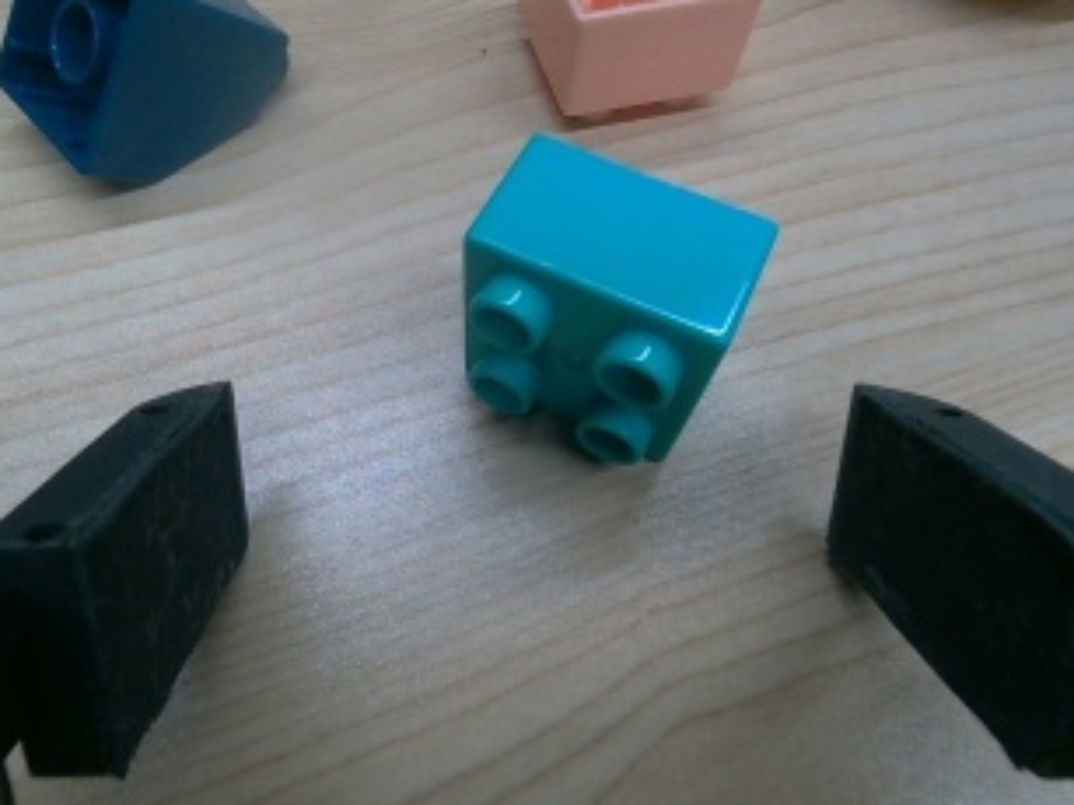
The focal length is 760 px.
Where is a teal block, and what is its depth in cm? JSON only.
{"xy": [617, 316], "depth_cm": 8.5}
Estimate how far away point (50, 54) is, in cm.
13.2
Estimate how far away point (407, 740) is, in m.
0.09
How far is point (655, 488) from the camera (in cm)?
10.6
